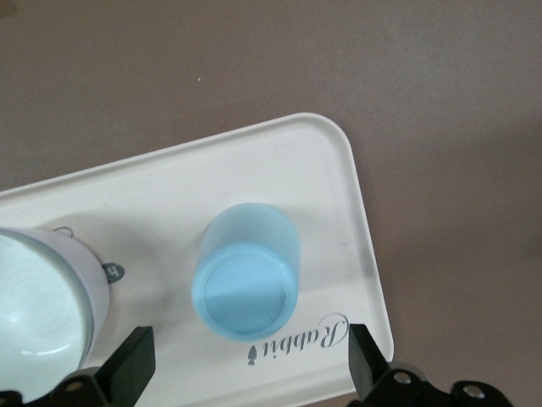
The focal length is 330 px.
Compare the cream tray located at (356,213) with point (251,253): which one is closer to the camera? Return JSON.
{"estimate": "point (251,253)"}
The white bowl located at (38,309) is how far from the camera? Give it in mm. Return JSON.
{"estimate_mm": 235}
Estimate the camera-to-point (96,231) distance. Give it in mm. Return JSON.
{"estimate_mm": 243}
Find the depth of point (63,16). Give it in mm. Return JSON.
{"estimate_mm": 224}
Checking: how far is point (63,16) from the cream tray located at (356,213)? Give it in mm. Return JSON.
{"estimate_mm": 249}
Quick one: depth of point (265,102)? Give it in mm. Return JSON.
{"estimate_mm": 237}
